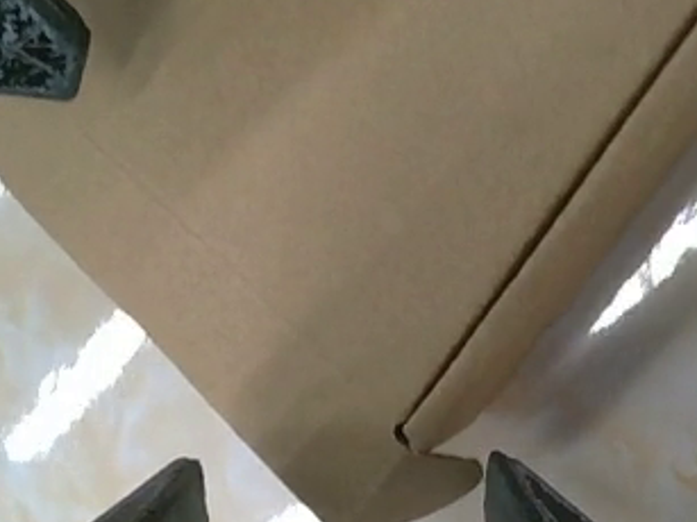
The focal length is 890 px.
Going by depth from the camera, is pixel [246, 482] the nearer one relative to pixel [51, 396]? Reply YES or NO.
YES
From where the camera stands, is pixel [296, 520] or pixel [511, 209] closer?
Pixel [511, 209]
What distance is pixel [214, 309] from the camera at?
15.6 cm
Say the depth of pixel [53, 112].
17.5 cm
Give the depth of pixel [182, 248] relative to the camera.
15.9 cm
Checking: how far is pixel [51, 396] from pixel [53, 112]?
8.1 cm
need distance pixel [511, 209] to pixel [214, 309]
5.8 cm
